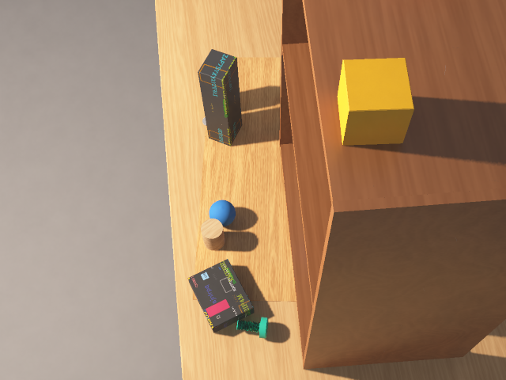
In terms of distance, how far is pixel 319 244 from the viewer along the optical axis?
0.73 metres

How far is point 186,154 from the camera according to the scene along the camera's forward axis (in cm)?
109.9

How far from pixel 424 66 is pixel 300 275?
52.0 cm

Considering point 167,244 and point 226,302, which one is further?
point 167,244

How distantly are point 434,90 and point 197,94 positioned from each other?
2.302ft

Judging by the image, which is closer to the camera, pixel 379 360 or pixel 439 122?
pixel 439 122

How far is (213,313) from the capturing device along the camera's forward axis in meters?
0.94

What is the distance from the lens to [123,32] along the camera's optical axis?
218.5 cm

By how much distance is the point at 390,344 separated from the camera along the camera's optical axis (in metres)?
0.83

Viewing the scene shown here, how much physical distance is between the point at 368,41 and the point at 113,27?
1.82m

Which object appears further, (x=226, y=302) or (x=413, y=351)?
(x=226, y=302)

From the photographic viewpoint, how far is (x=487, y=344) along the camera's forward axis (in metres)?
0.93

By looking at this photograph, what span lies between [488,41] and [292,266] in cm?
53.9

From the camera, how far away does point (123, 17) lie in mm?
2217

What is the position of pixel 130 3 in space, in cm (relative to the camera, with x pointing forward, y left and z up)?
(224.8, 43.3, 66.0)

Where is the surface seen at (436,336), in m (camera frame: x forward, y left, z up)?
(0.807, -0.234, -0.187)

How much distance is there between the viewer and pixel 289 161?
42.32 inches
